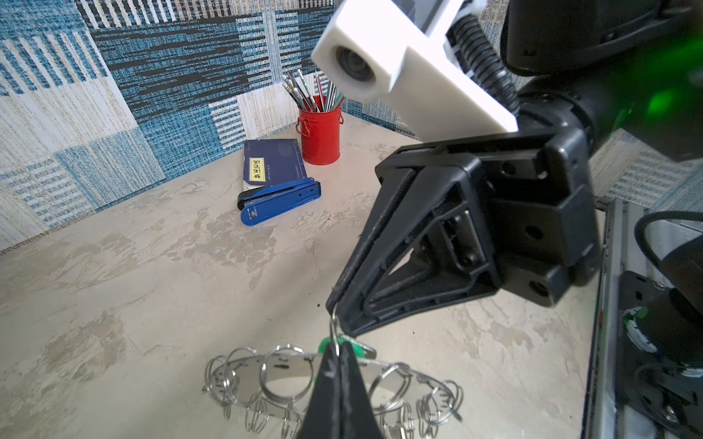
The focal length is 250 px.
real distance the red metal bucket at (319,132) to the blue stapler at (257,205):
20.2 centimeters
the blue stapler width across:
5.0 centimeters
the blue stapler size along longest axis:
14.9 centimeters
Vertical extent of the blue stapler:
3.5 centimeters
